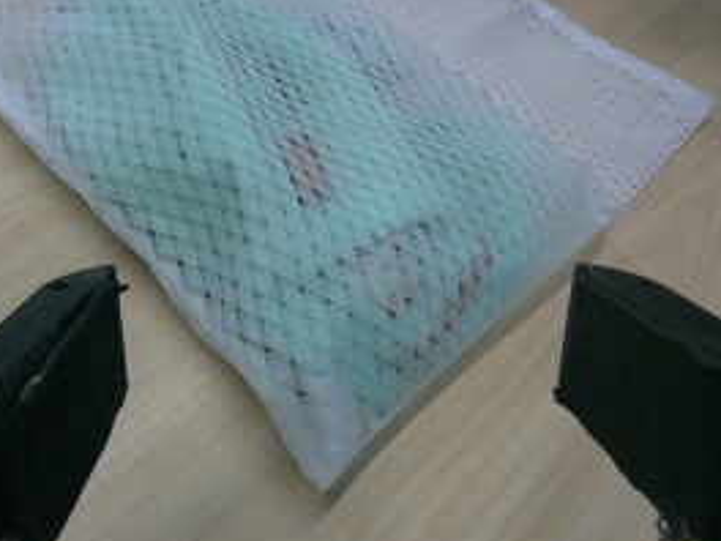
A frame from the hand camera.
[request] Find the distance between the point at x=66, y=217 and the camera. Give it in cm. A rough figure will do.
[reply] ~18 cm
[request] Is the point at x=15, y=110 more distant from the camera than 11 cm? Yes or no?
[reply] yes
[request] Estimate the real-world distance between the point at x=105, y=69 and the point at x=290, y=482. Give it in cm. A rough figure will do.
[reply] ~15 cm
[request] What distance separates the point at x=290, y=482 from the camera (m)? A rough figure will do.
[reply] ~0.16 m
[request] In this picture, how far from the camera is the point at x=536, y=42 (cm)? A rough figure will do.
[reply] ~32 cm
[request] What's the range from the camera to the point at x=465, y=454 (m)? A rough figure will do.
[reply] ~0.18 m
